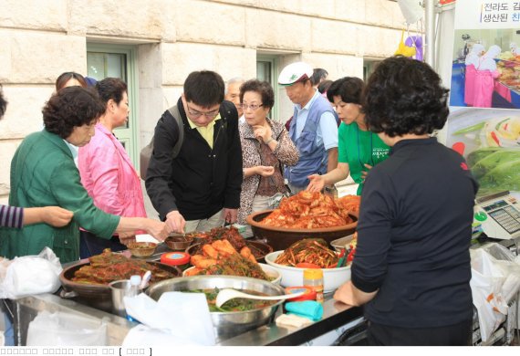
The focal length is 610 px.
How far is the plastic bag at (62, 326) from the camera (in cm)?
238.9
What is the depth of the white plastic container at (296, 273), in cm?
258.8
